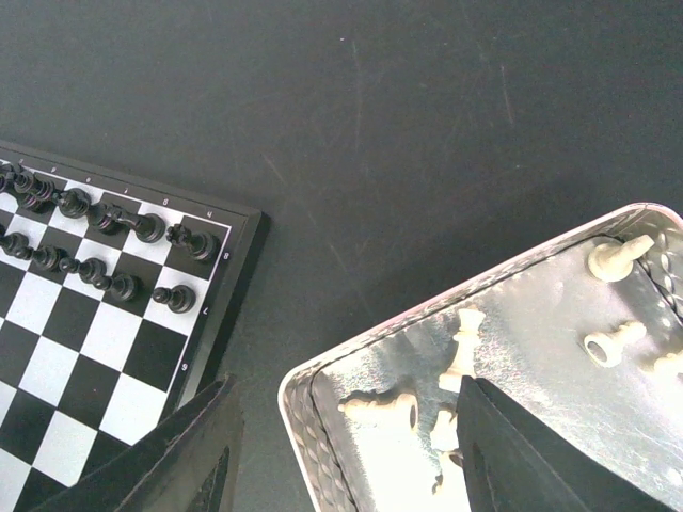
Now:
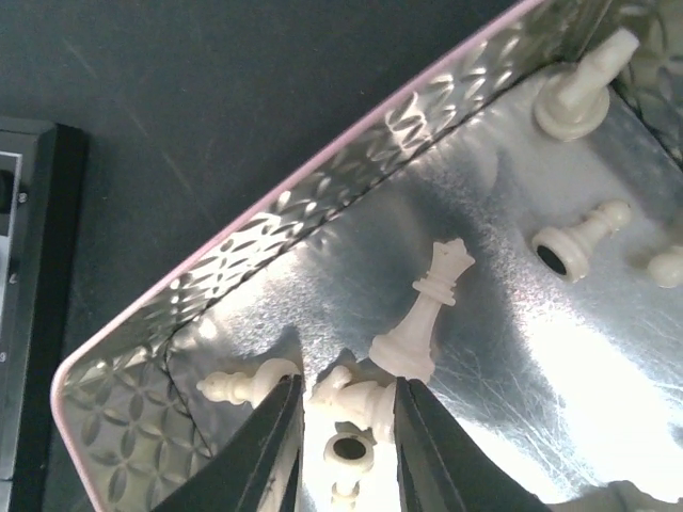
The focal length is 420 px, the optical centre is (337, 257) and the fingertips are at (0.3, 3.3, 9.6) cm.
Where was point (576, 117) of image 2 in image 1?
[615, 271]
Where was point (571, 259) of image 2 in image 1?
[610, 352]
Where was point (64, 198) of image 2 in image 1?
[250, 261]
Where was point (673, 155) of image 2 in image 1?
[668, 300]
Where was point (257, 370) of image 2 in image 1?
[395, 399]
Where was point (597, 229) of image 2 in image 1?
[625, 337]
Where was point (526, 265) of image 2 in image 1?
[577, 352]
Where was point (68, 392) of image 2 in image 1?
[284, 398]
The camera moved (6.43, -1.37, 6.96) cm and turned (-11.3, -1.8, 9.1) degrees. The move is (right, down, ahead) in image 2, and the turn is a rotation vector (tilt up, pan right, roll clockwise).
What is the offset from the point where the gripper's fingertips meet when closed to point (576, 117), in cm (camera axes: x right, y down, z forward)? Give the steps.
Match in image 1: (615, 271)
Lens distortion: small
Without the rotation = (615, 271) rotated by (11.3, 1.8, -9.1) degrees = (633, 140)
Disparity in x = 633 - 576 = 57 px
Pixels from centre = 633 - 337 = 296 px
Depth = (focal length * move right - pixels from centre * move ahead) / disparity = (420 * 6.43 - 296 * 6.96) / 57 = (2700.6 - 2060.16) / 57 = 640.44 / 57 = 11.2 cm
Right of the camera = (x - centre x) * depth / focal length = (576 - 337) * 11.2 / 420 = 6.4 cm
Down from the camera = (y - centre y) * depth / focal length = (117 - 257) * 11.2 / 420 = -3.7 cm
Offset = (right, down, depth) - fingertips = (6.4, -3.7, 11.2) - (0.3, 3.3, 9.6) = (6.1, -7.0, 1.6) cm
Between the fingers? no
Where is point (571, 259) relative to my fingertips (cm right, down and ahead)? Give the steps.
Match in image 1: (610, 352)
Lens distortion: too large to triangulate
Depth: about 10.2 cm
Right of the camera = (x - centre x) * depth / focal length = (571 - 337) * 10.2 / 420 = 5.7 cm
Down from the camera = (y - centre y) * depth / focal length = (259 - 257) * 10.2 / 420 = 0.0 cm
Offset = (right, down, depth) - fingertips = (5.7, 0.0, 10.2) - (0.3, 3.3, 9.6) = (5.4, -3.3, 0.6) cm
Between the fingers? no
